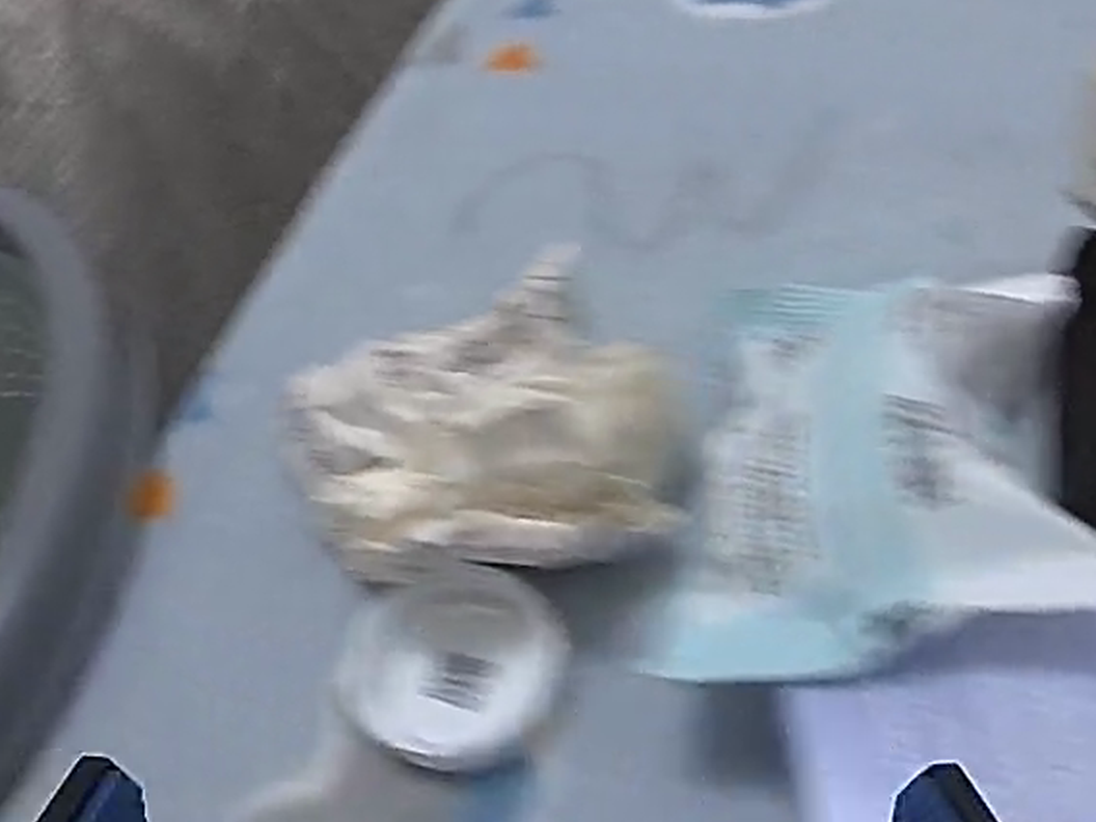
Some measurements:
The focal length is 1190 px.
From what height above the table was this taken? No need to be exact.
20cm

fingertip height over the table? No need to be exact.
8cm

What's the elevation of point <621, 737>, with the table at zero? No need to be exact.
0cm

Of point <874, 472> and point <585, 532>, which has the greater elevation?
Point <874, 472>

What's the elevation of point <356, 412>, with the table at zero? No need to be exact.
3cm

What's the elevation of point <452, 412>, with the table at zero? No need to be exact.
3cm

